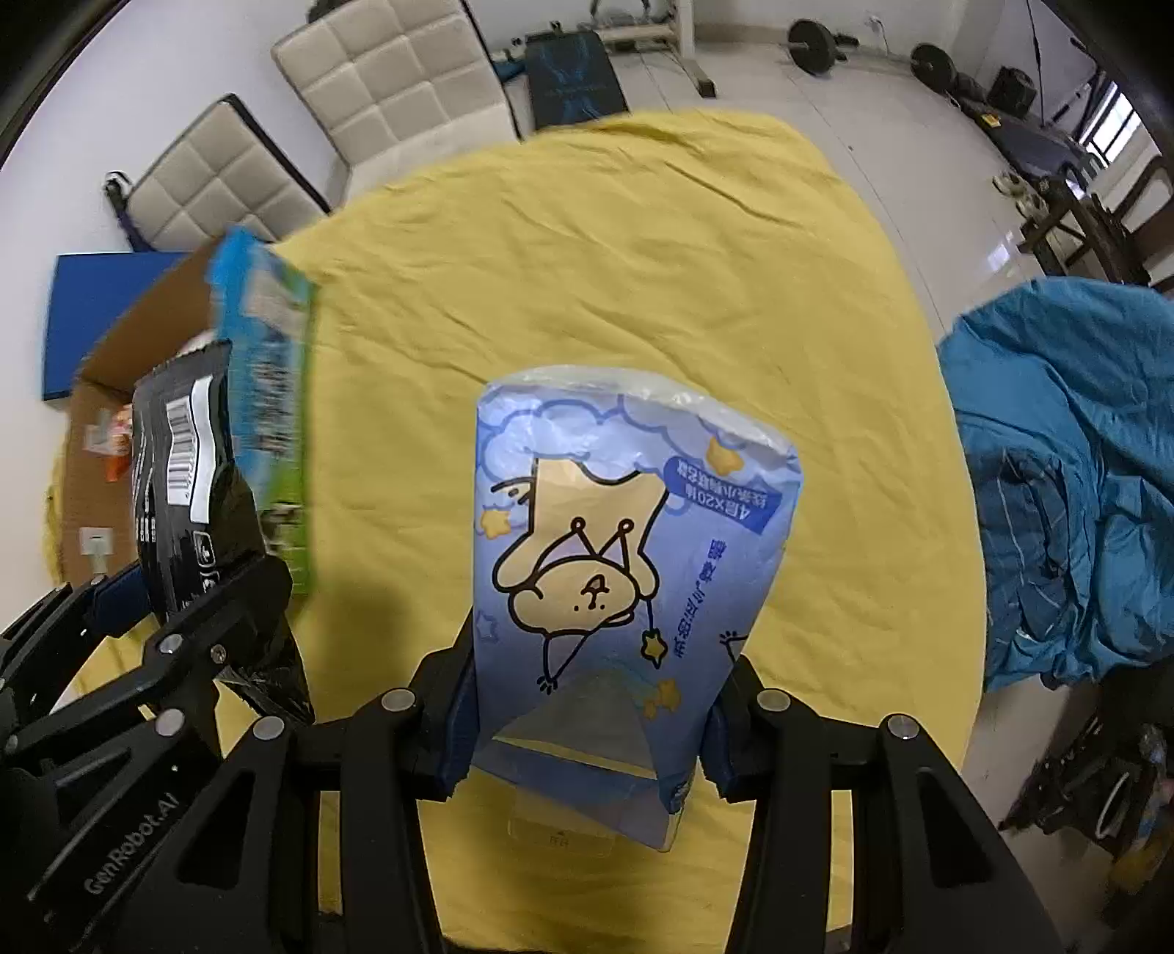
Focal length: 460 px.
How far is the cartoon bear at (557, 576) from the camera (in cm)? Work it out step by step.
Actual size ≈ 2.9 cm
Edge pixels: (493, 576), (657, 576)
Size in the image = 657 - 493 = 164 px
Distance = focal length × actual size / size in the image = 460 × 2.9 / 164 = 8.1 cm
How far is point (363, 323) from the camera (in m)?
0.290
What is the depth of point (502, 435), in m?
0.075
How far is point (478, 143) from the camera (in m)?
0.698
